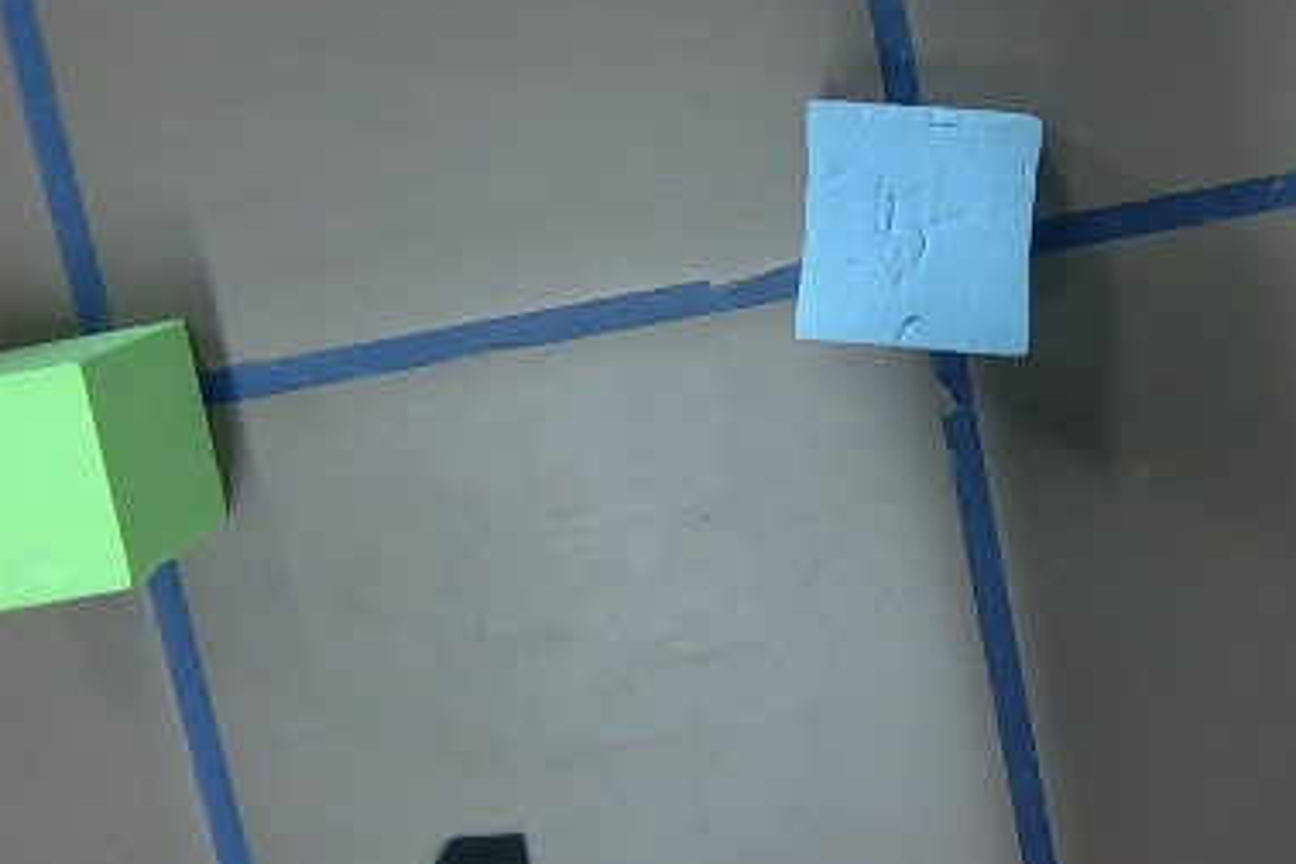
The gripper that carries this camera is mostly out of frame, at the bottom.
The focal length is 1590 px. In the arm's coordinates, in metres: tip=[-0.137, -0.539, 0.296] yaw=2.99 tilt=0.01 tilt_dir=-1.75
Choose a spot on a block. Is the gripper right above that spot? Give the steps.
Block: pixel (39, 474)
Where the gripper would land: (934, 384)
Offset right in the image: about -0.230 m
Offset up in the image: about -0.010 m
Image right, in the arm's axes = (cos(yaw), sin(yaw)) = (cos(2.99), sin(2.99)) = (-0.989, 0.151)
Image up, in the arm's axes = (-sin(yaw), cos(yaw)) = (-0.151, -0.989)
Move = offset right * image right + offset up * image up = -0.230 * (-0.989, 0.151) + (-0.010) * (-0.151, -0.989) = (0.229, -0.025) m
New position = tip + move = (-0.137, -0.539) + (0.229, -0.025) = (0.092, -0.564) m
Length of the move = sqrt(0.229^2 + (-0.025)^2) = 0.230 m
Lined up (within 0.02 m)? 0.230 >= 0.02, so no
